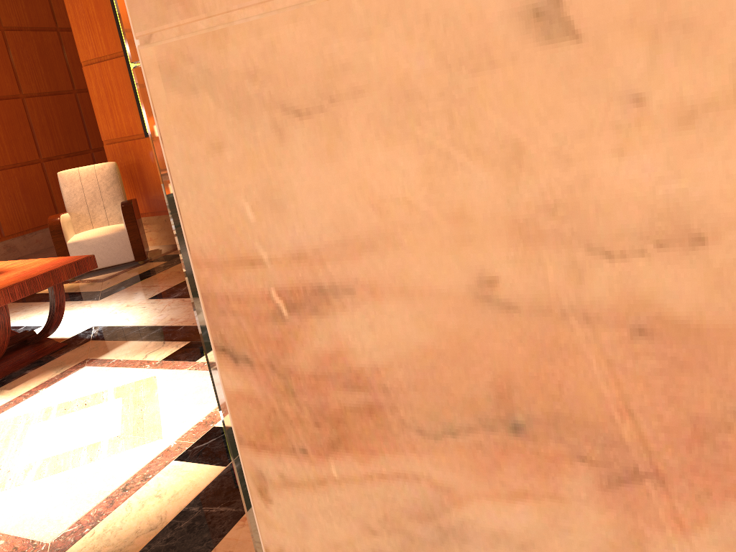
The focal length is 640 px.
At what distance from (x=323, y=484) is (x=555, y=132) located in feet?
0.64

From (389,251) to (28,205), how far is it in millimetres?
8666

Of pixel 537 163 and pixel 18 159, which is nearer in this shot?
pixel 537 163

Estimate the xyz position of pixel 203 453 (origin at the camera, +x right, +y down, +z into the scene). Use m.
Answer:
(-0.60, 0.75, 2.34)

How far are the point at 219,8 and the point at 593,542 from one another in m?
0.26

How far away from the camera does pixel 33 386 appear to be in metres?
3.34

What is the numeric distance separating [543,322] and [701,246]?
0.06 m

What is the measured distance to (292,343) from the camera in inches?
11.2

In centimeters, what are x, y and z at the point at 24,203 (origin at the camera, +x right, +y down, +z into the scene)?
(-419, -57, 778)

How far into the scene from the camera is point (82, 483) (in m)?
2.29

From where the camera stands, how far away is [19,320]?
472 centimetres

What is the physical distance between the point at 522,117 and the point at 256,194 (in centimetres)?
12

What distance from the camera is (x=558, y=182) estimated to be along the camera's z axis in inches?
8.6

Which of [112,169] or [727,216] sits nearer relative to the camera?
[727,216]

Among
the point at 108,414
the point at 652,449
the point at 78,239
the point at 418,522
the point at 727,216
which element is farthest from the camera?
the point at 78,239

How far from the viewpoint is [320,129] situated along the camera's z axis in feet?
0.82

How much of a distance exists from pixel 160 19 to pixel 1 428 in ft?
10.4

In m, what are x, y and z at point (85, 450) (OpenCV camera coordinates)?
(-1.12, 0.79, 2.53)

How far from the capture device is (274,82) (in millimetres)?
251

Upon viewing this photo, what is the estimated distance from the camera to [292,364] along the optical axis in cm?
29

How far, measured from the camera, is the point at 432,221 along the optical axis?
0.24 m

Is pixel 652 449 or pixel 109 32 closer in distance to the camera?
pixel 652 449

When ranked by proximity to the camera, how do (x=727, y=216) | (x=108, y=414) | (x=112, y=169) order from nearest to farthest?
(x=727, y=216)
(x=108, y=414)
(x=112, y=169)
